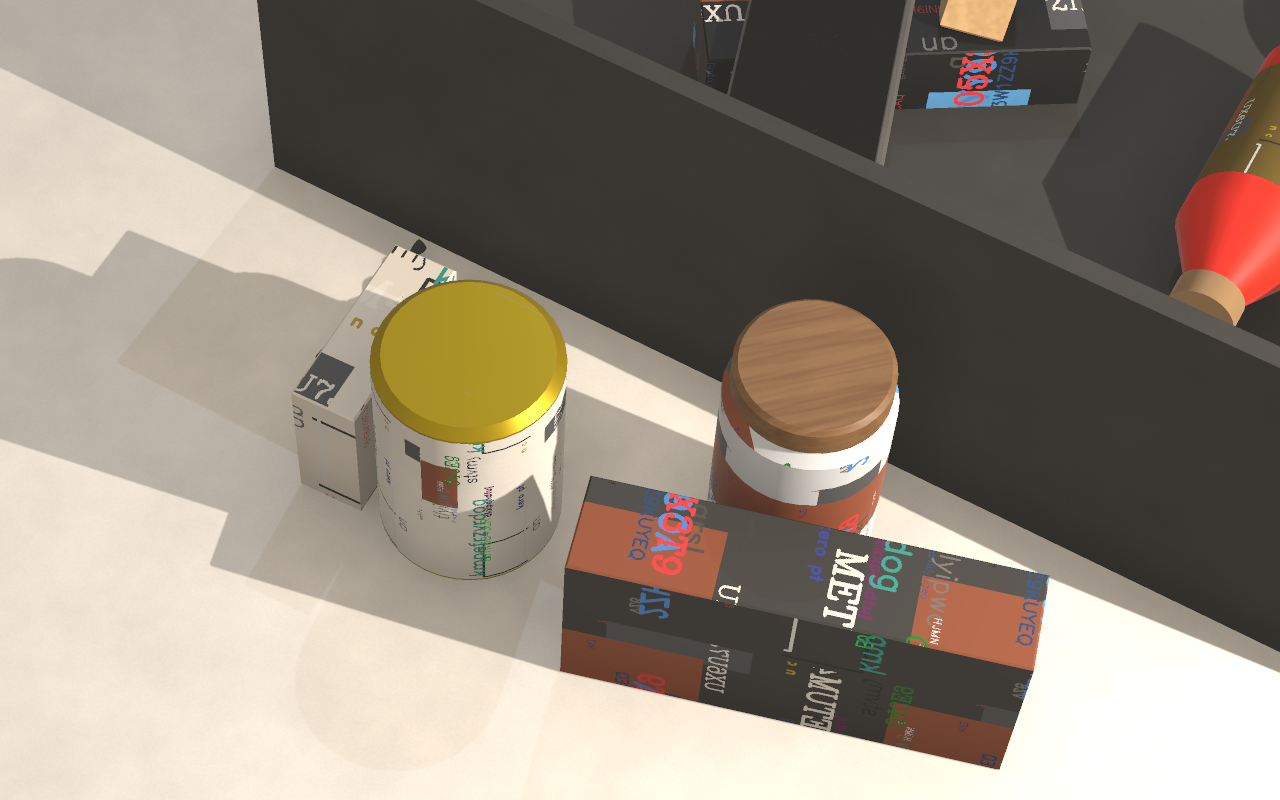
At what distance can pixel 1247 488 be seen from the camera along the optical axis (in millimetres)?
1032

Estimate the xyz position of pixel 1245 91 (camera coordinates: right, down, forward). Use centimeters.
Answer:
(27.6, -14.1, 125.8)

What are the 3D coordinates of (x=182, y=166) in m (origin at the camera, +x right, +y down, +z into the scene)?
(-0.201, -0.103, 1.212)

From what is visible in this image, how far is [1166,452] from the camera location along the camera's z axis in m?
1.04

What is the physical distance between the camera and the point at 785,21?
3.937ft

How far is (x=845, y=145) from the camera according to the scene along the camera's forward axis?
3.765 ft

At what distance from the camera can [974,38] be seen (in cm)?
121.7

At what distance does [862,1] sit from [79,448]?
0.38 m

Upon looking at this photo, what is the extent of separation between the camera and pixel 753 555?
1.02m

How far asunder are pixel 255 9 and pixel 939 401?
385mm

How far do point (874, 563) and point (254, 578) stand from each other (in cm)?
25.4

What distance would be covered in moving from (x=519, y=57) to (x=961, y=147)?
257 millimetres

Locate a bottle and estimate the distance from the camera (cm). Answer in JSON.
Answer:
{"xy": [1236, 209], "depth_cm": 115.1}

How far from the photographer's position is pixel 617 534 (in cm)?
102.2

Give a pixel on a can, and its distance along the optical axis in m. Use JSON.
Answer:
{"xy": [469, 427], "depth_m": 1.013}

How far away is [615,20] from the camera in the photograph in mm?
1265

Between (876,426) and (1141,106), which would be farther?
(1141,106)

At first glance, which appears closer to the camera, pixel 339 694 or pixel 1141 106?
pixel 339 694

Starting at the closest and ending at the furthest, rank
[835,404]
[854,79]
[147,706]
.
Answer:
1. [835,404]
2. [147,706]
3. [854,79]
